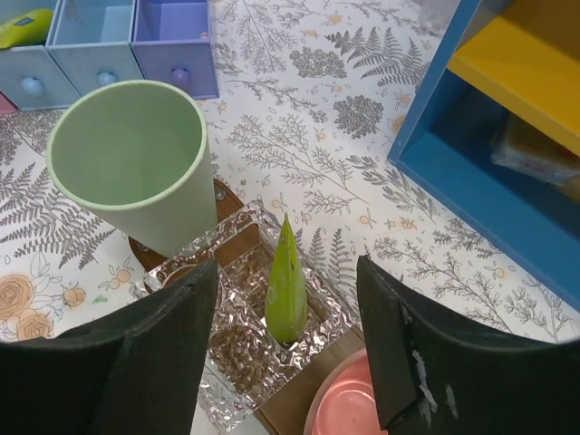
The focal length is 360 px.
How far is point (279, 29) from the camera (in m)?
0.459
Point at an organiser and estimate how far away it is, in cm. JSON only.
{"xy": [178, 50], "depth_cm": 34.5}
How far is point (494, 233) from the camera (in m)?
0.337
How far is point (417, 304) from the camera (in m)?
0.095
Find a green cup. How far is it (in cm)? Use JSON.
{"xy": [128, 151], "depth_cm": 25.2}
